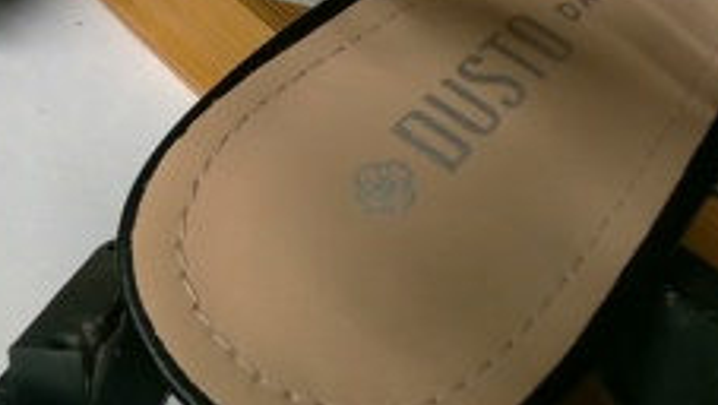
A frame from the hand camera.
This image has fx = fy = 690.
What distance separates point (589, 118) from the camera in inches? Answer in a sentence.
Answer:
It's roughly 3.3 inches from the lens.
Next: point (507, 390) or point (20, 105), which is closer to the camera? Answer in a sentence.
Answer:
I'd say point (507, 390).
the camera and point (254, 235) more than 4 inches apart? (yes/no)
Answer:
no
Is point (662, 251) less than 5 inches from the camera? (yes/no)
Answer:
yes
